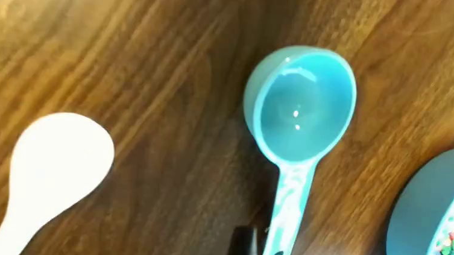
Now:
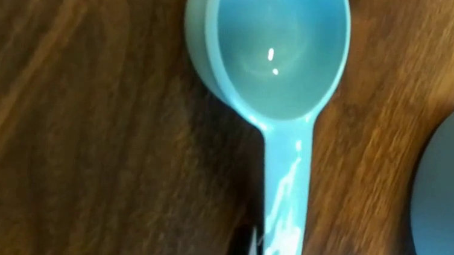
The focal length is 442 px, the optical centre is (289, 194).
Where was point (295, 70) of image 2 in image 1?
[311, 128]
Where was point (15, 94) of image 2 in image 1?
[138, 125]
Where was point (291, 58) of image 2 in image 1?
[311, 118]
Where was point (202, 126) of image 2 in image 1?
[244, 150]
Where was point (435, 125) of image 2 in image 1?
[426, 160]
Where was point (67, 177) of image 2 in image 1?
[157, 174]
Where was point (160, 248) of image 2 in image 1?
[202, 222]
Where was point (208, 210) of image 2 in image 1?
[238, 202]
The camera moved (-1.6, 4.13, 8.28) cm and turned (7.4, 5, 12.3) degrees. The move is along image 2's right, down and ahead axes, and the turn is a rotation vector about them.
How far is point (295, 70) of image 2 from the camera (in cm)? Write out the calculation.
In image 1: (311, 128)
Lens distortion: small
Corrected for the turn = (311, 128) rotated by (-7.4, -5, -12.3) degrees = (264, 186)
Disparity in y = 186 − 70 = 116 px
Pixels from centre = 186 − 194 = -8 px
Depth = (focal length × move down − pixels from centre × move ahead) / disparity = (442 × 4.13 − (-8) × 8.28) / 116 = (1825.46 − (-66.24)) / 116 = 1891.7 / 116 = 16.3 cm
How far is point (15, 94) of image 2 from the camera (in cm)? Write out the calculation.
In image 1: (138, 125)
Lens distortion: small
Corrected for the turn = (138, 125) rotated by (-7.4, -5, -12.3) degrees = (89, 220)
Disparity in y = 220 − 94 = 126 px
Pixels from centre = 220 − 194 = 26 px
Depth = (focal length × move down − pixels from centre × move ahead) / disparity = (442 × 4.13 − 26 × 8.28) / 126 = (1825.46 − 215.28) / 126 = 1610.18 / 126 = 12.8 cm
